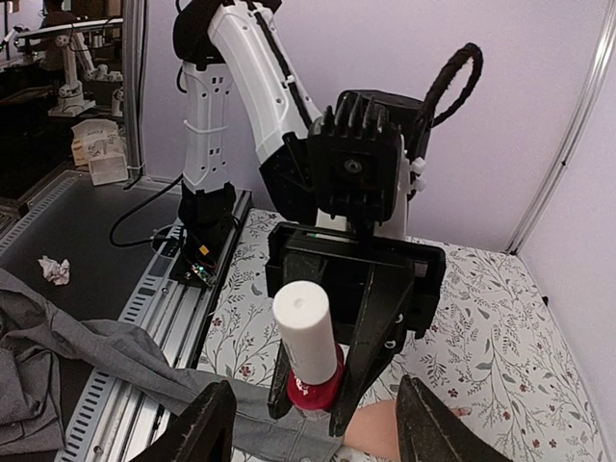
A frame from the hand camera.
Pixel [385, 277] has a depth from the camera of 0.151 m.
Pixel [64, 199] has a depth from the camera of 0.623 m.
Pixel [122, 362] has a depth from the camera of 0.320 m.
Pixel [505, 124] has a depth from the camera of 0.625 m.
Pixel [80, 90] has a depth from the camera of 0.999 m.
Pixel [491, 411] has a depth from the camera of 0.400 m.
